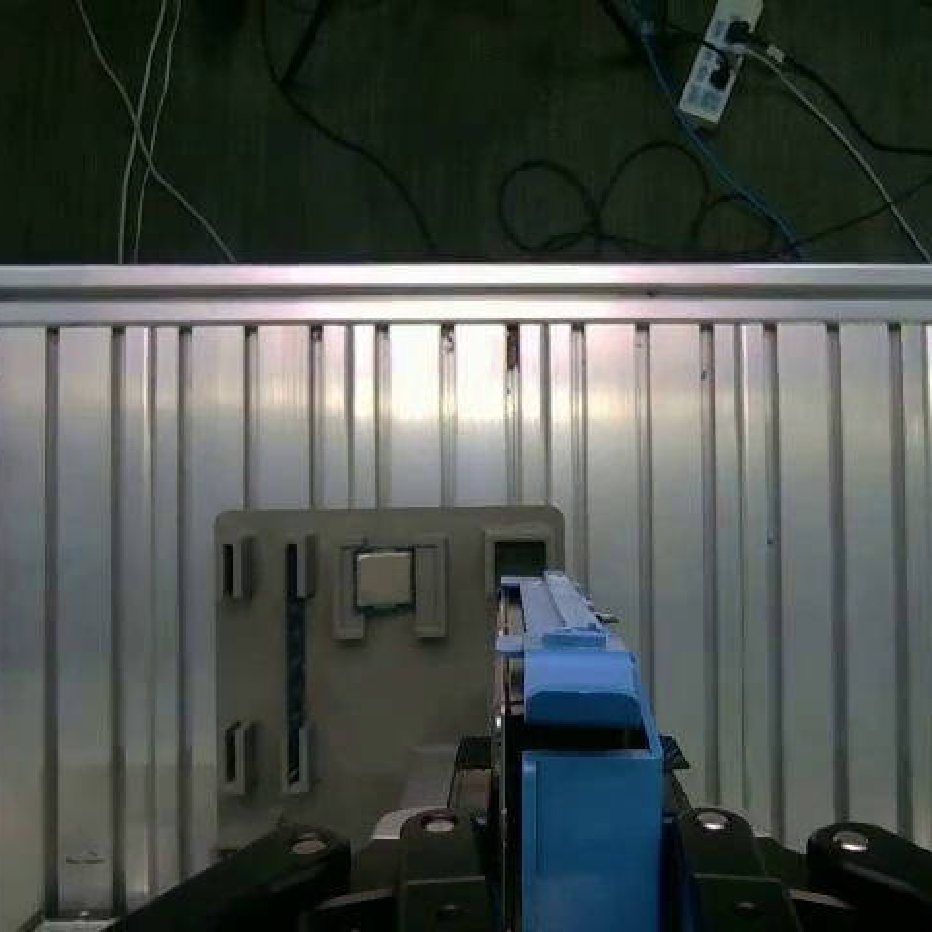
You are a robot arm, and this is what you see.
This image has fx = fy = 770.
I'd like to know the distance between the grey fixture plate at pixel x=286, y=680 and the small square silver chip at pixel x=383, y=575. 8.5 cm
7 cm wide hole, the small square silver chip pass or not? yep
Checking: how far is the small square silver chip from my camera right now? 45.0 cm
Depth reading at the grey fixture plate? 45.3 cm
